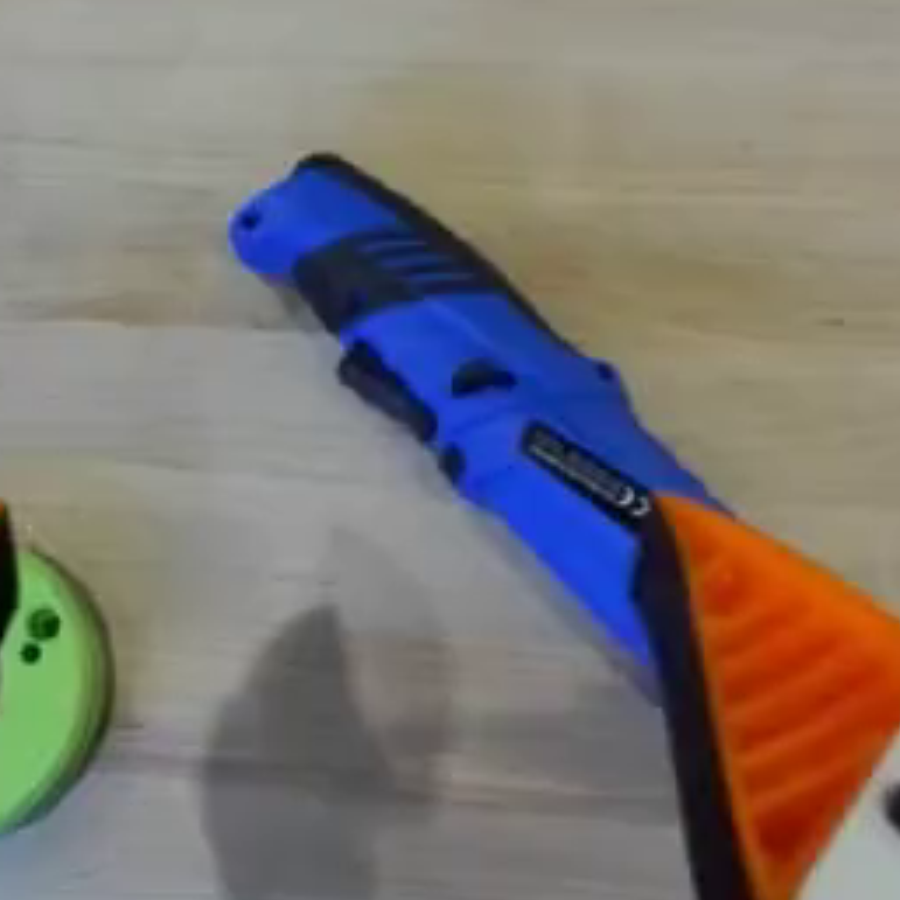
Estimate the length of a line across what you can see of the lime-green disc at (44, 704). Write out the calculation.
Physical span ≈ 6.9 cm
Edge pixels: (12, 828), (76, 584)
Span in the image = √((76 - 12)² + (828 - 584)²) = 252 px
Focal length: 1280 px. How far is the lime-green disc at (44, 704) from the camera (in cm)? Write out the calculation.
Distance from the camera = focal length · physical span / span in the image = 1280 · 6.9 / 252 = 35.0 cm
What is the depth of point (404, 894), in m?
0.35
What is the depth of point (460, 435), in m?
0.35
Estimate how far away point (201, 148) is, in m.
0.42
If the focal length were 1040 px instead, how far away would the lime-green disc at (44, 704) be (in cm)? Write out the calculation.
Distance from the camera = focal length · physical span / span in the image = 1040 · 6.9 / 252 = 28.5 cm
